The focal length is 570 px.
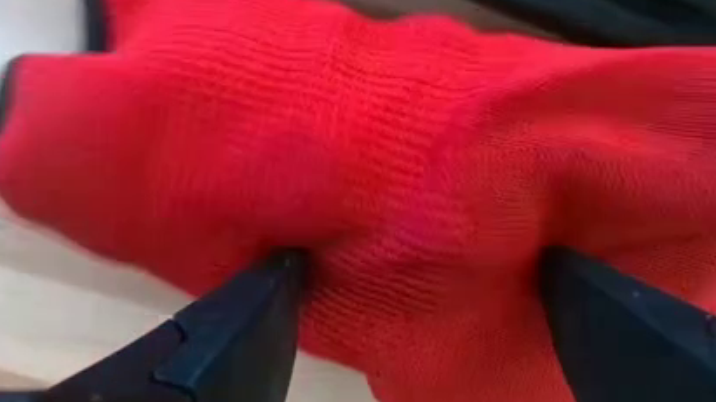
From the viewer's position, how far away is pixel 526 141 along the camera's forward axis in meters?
0.100

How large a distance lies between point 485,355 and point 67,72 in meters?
0.095

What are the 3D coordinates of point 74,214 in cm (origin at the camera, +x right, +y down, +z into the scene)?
(-5.4, 0.2, 10.8)

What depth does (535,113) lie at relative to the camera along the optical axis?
0.101 m

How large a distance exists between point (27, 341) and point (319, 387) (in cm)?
7.3

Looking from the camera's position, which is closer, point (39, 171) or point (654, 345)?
point (654, 345)

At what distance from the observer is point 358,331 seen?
11.0cm

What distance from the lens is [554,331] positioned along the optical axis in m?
0.099

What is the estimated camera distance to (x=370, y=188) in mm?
101

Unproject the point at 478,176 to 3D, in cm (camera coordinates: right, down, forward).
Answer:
(2.1, -0.4, 9.9)

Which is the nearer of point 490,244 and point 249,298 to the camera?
point 249,298

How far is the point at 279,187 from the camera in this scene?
0.101m

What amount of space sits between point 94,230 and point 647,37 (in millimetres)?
126

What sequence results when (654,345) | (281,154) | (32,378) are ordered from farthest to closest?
1. (32,378)
2. (281,154)
3. (654,345)

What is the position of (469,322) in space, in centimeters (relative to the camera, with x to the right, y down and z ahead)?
(2.2, 2.3, 10.9)

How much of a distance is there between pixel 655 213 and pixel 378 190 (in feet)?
0.170

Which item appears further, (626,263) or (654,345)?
(626,263)

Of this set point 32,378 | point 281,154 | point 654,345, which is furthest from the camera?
point 32,378

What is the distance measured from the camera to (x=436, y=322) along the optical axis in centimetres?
10.9

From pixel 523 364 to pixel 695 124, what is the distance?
0.057 meters

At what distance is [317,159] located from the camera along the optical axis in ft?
0.324

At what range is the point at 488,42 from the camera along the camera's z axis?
4.25 inches
